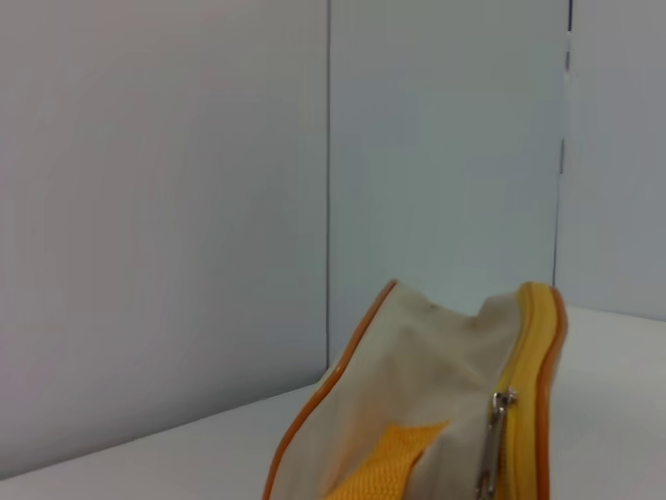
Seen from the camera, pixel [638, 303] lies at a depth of 29.9 in.
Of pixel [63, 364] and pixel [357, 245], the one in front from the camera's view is pixel [63, 364].
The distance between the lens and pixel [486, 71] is 26.6 in.
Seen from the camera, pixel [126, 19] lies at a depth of 17.0 in.
